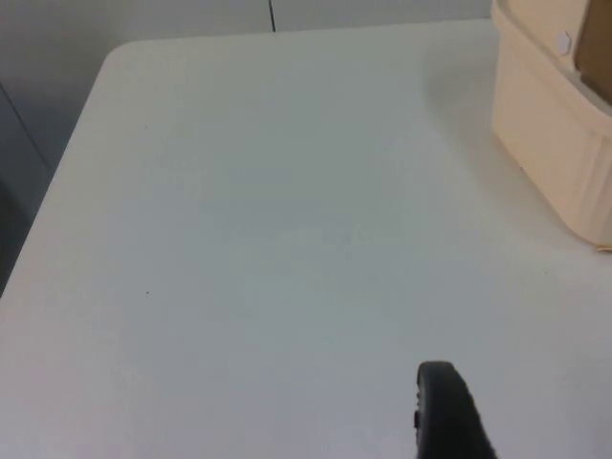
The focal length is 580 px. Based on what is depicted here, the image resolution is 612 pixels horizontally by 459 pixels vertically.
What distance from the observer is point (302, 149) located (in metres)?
0.595

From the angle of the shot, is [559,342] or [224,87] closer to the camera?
[559,342]

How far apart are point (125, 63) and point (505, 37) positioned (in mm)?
459

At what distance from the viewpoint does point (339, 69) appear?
69.1 centimetres

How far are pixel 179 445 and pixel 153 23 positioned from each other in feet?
1.853

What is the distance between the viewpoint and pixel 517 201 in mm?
526

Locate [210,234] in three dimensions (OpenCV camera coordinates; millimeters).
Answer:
(-88, -5, 522)

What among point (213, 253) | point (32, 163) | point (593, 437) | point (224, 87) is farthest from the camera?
point (32, 163)

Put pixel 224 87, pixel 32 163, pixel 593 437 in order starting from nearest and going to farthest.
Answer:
pixel 593 437, pixel 224 87, pixel 32 163

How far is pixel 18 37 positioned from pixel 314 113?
0.431 m

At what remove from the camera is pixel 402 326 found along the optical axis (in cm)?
44.3

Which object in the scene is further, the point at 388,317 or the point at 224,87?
the point at 224,87

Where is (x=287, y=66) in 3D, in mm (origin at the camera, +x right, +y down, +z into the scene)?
(-27, -208, 704)

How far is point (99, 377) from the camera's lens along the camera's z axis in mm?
431

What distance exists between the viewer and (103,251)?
0.517m

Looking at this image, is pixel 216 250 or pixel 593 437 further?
pixel 216 250

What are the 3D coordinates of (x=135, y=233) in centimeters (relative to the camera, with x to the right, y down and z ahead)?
(-15.7, -0.6, 52.9)

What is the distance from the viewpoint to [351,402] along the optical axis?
404 mm

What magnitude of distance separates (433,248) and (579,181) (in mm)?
123

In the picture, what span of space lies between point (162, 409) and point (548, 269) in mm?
314

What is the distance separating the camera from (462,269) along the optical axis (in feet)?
1.566

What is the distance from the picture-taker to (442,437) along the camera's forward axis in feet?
0.286

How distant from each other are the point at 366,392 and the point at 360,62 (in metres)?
0.429
